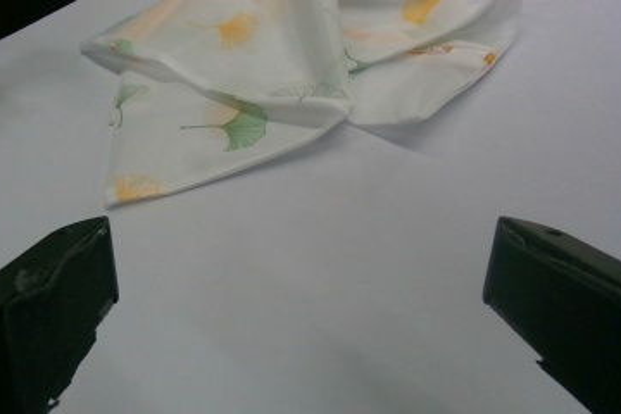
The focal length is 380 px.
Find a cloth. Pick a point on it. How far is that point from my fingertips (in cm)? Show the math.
Where the fingertips would meet: at (296, 228), depth ≈ 11.2 cm
Cloth: at (247, 73), depth ≈ 29.4 cm
Forward = object depth - fingertip depth = 29.4 - 11.2 = 18.2 cm
Right of the fingertips ≈ -2.4 cm
Down from the fingertips ≈ -11.1 cm
Total distance = √(forward² + right² + down²) = √(18.2² + (-2.4)² + (-11.1)²) = 21.5 cm
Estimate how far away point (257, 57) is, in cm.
30.5
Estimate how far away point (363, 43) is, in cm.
29.0
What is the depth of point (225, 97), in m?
0.28
